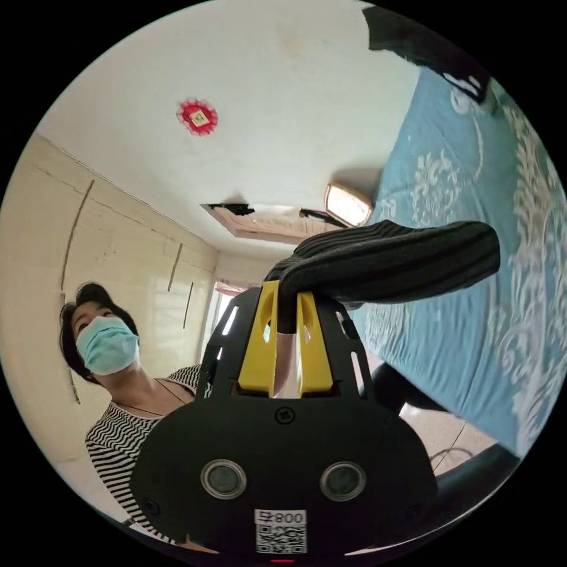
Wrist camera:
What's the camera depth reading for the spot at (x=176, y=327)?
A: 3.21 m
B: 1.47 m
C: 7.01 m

A

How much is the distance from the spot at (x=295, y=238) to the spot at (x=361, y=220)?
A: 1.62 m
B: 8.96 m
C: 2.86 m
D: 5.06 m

A

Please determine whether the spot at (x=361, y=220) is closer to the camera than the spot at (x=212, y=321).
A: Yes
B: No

A

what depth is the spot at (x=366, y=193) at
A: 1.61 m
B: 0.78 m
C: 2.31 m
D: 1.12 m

D

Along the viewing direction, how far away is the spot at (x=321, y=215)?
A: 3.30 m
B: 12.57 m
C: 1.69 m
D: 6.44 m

C

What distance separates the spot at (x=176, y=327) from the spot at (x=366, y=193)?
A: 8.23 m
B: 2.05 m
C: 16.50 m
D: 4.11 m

D

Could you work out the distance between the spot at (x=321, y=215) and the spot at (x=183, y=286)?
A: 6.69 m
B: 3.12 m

B

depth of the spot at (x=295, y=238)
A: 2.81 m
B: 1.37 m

A

